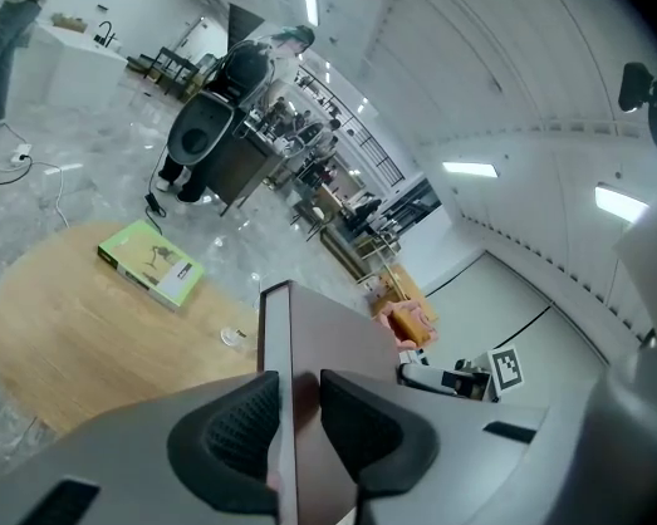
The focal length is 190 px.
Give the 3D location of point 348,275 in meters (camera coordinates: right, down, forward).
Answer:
(0.442, 0.284, 4.156)

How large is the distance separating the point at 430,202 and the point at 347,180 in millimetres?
2499

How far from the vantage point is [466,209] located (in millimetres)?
4118

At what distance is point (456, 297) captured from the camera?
3528 mm

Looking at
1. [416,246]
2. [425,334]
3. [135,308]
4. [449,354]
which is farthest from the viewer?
[416,246]

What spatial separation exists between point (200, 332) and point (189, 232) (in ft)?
3.61

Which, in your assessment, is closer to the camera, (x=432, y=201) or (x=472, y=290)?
(x=472, y=290)

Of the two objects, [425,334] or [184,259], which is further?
[425,334]

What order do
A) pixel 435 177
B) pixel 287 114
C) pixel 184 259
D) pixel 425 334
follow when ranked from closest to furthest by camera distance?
pixel 184 259 < pixel 425 334 < pixel 287 114 < pixel 435 177

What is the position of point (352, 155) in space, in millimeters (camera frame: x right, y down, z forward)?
(648, -2680, 4508)

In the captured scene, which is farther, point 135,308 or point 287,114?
point 287,114

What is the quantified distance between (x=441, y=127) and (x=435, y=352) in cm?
390.1

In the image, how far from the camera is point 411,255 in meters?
5.01

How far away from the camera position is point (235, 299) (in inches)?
22.00

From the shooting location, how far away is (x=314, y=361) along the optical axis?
0.11 metres

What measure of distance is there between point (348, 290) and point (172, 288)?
3.21 m

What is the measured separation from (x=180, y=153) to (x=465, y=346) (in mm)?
4258

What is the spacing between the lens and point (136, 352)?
0.23 metres

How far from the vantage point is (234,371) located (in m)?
0.40

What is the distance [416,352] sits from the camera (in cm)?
315.6

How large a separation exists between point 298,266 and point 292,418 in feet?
7.49

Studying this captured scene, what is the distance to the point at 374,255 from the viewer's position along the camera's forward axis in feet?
17.51

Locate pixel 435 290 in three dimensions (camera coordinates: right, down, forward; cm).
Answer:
(234.8, 58.1, 395.8)
